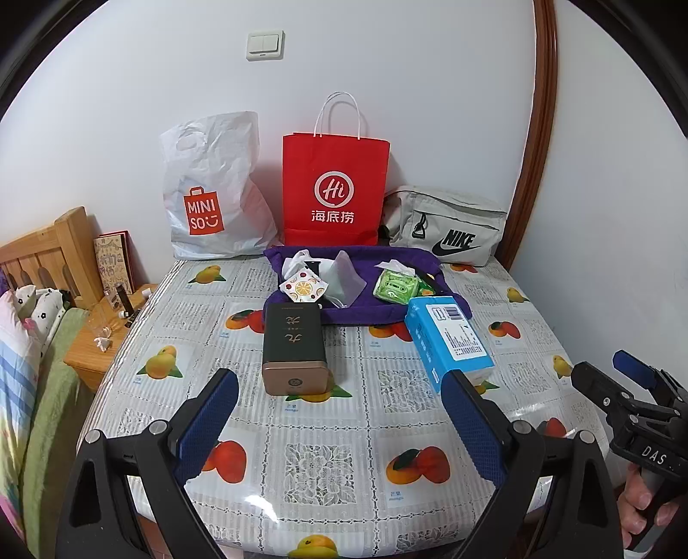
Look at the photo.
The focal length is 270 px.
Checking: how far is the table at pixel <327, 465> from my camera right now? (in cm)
Approximately 26.3 cm.
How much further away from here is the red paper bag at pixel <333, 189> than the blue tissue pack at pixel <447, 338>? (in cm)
The gap is 18.4 cm.
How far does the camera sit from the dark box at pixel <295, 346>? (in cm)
Its depth is about 32.4 cm.
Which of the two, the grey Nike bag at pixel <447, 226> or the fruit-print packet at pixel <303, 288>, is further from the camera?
It's the grey Nike bag.
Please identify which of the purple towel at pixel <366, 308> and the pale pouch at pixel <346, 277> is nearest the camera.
The purple towel, by the look of it.
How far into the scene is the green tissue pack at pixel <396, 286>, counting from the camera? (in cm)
Around 46.4 cm.
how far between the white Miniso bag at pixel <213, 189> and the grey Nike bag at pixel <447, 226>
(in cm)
Roughly 53.5 cm in a straight line.
